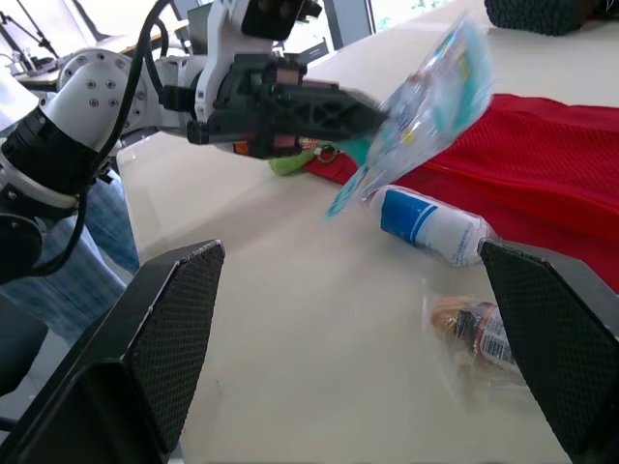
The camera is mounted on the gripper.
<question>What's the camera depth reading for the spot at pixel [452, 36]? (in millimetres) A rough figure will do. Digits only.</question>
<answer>186</answer>
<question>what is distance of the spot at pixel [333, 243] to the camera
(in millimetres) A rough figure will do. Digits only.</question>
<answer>295</answer>
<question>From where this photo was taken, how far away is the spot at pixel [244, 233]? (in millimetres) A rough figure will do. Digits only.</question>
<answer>345</answer>
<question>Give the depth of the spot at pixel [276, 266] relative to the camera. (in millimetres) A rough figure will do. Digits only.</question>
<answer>295</answer>
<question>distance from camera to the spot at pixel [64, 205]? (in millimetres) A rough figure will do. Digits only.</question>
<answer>287</answer>
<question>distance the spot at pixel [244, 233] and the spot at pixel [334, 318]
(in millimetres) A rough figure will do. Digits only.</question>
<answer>139</answer>
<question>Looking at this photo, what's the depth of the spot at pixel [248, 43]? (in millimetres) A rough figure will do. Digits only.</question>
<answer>231</answer>
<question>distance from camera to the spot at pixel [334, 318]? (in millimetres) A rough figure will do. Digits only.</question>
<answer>241</answer>
